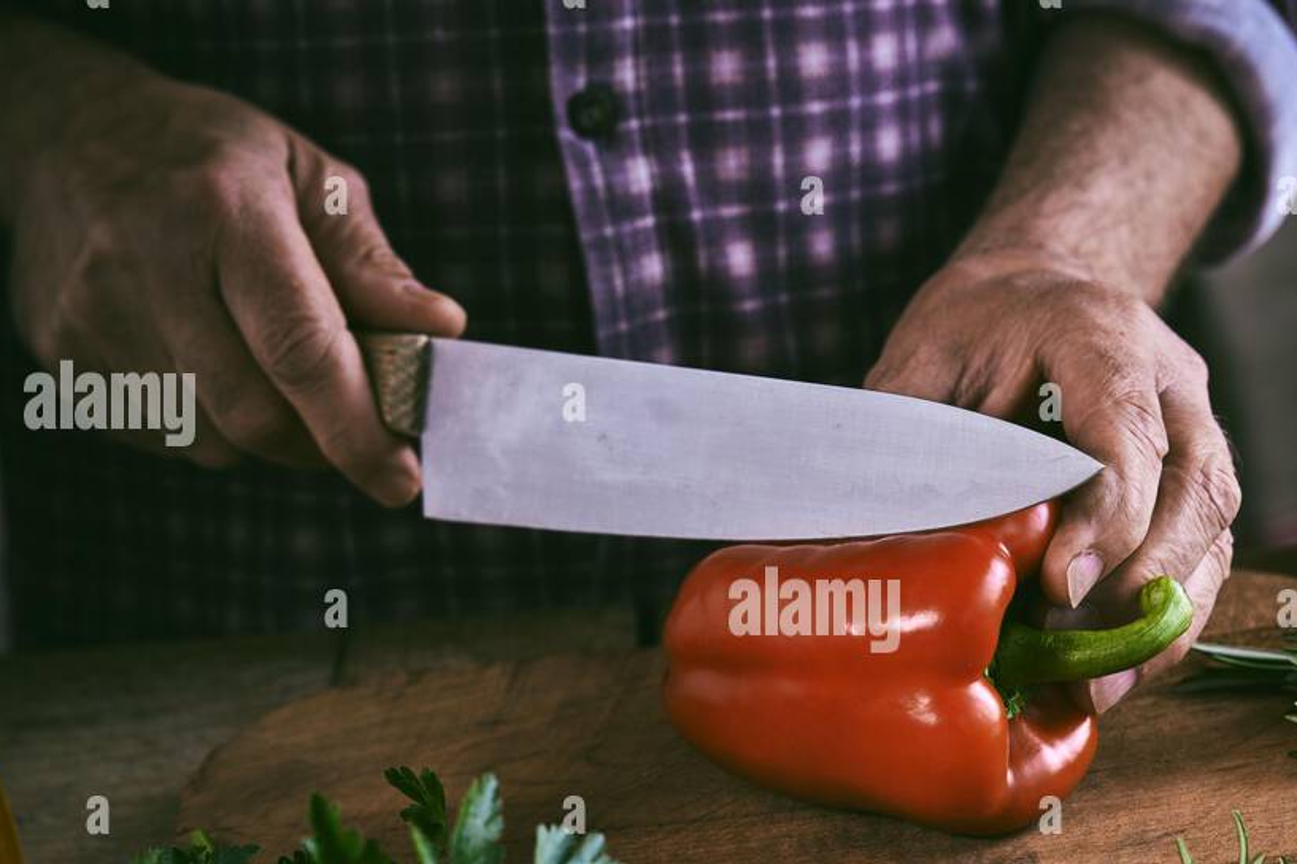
greater camera distance (the chef knife, pixel (499,37))	Pixel (499,37)
depth to the red bell pepper @ (896,674)	78.9 cm
more distant of pixel (615,721) / pixel (1248,210)	Pixel (1248,210)
lens-to-pixel (513,736) distance	86.1 cm
